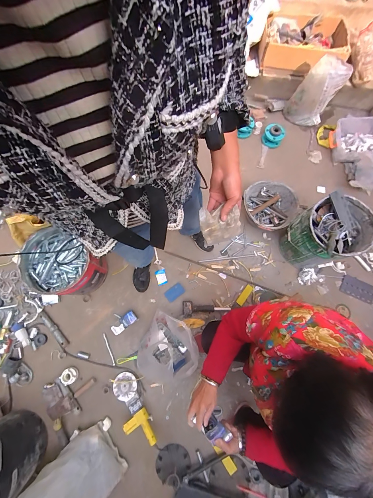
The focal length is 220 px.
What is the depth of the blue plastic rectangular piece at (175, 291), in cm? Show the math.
Opposite edges: (166, 298), (182, 286)
Real span ≈ 11.1 cm
Apparent span = sqrt((182 - 166)^2 + (298 - 286)^2) = 20 px
Depth = focal length * real span / apparent span = 220 * 11.1 / 20 = 122.1 cm
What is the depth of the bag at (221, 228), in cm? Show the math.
Opposite edges: (200, 225), (240, 225)
Real span ≈ 9.3 cm
Apparent span = 240 - 200 = 40 px
Depth = focal length * real span / apparent span = 220 * 9.3 / 40 = 51.2 cm
